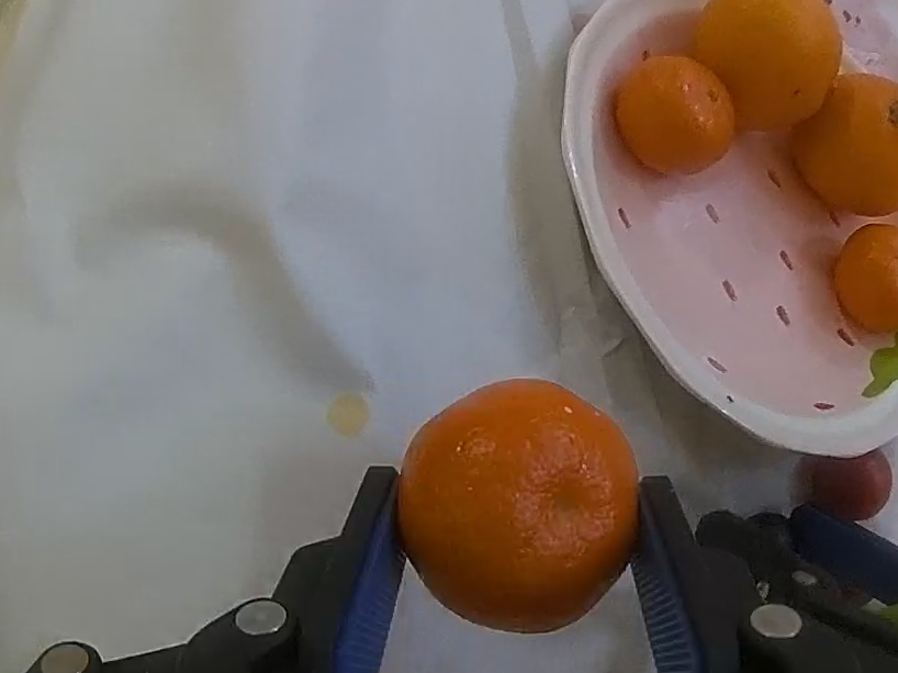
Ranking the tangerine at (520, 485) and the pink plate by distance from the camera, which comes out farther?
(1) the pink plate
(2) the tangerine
(1)
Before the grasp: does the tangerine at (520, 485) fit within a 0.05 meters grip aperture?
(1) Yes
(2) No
(1)
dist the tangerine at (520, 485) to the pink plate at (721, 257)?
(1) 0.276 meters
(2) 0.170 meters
(2)
